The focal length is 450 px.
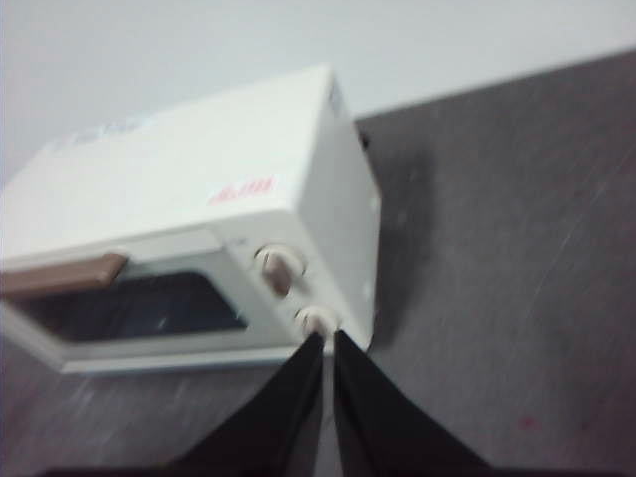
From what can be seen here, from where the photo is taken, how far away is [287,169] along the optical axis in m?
0.306

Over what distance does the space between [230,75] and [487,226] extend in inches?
18.55

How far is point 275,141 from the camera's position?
342 millimetres

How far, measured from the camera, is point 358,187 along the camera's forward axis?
1.407 ft

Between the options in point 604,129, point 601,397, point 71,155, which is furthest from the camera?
point 604,129

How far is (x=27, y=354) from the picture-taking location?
0.601 meters

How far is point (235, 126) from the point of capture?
387 millimetres

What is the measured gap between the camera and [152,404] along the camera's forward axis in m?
0.469

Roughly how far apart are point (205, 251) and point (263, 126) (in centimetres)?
11.6

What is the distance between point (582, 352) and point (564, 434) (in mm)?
70

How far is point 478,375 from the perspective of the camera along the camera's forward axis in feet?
1.221

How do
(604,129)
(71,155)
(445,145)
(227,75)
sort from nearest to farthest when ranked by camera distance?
(71,155) < (604,129) < (445,145) < (227,75)

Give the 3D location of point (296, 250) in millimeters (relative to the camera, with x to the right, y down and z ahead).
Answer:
(-15, 8, 307)

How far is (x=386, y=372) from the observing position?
0.403 metres

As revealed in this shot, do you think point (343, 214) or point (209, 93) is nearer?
point (343, 214)

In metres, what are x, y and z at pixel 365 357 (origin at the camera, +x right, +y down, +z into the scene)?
(0.011, 0.027, 0.103)

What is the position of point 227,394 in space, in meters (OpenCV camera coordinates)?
(-0.089, 0.153, 0.446)

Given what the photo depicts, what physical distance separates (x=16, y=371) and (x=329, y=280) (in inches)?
19.28

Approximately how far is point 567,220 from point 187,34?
57.8cm

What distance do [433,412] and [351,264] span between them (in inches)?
5.36

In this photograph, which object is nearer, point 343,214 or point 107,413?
point 343,214

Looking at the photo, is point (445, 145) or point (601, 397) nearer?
point (601, 397)

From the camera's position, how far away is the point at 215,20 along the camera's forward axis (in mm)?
661
